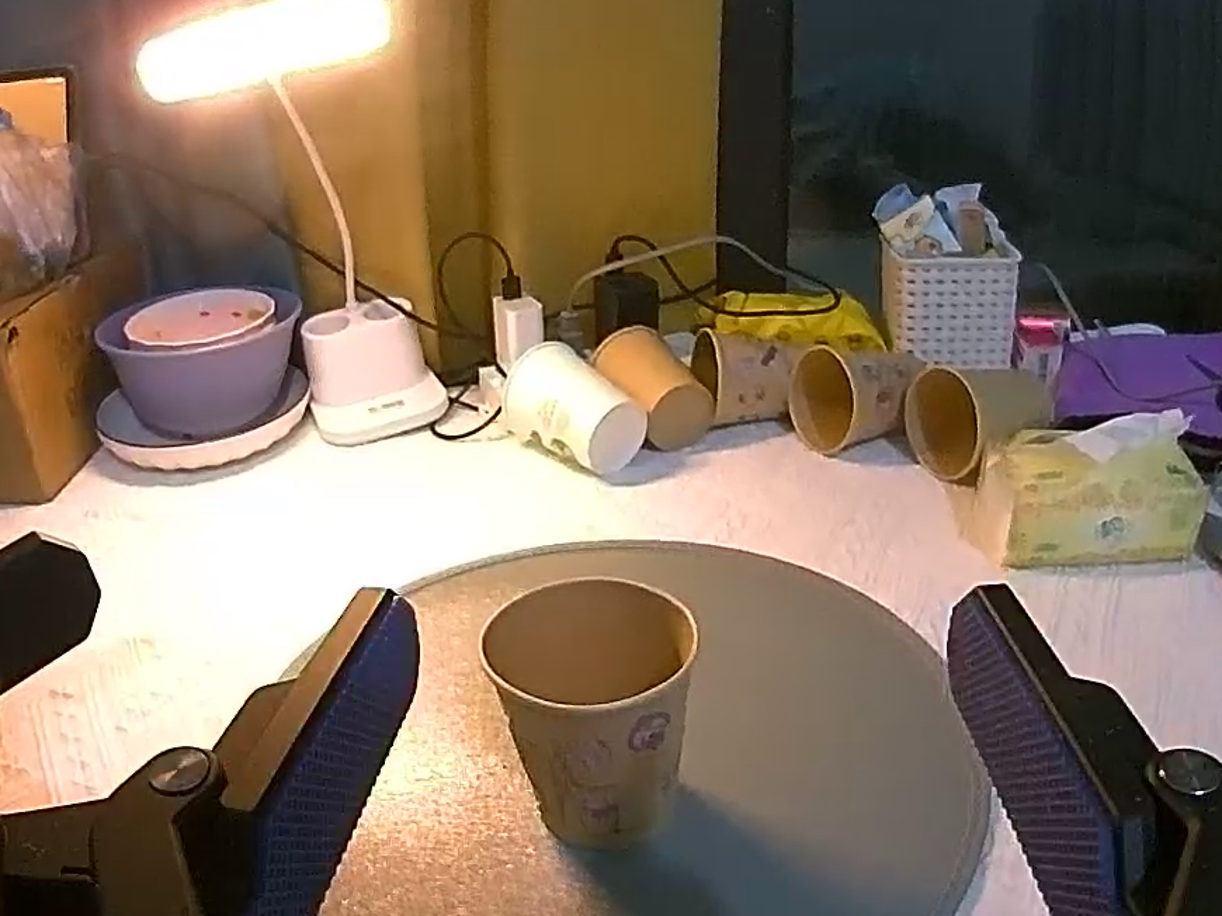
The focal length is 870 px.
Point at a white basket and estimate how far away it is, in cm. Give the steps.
Pixel: (947, 309)
Endpoints: (882, 302), (1017, 302)
Size in the image = 1017 - 882 = 135 px
Physical size ≈ 10.6 cm
Distance = focal length · physical size / size in the image = 870 · 10.6 / 135 = 68.3 cm
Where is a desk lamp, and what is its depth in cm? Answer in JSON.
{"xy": [361, 353], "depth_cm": 62.3}
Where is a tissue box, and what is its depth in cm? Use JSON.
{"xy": [1048, 506], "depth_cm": 42.9}
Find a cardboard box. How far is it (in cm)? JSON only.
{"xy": [27, 373], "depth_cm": 45.3}
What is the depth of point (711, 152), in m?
0.66
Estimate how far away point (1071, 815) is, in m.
0.07
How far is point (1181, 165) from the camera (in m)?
0.93
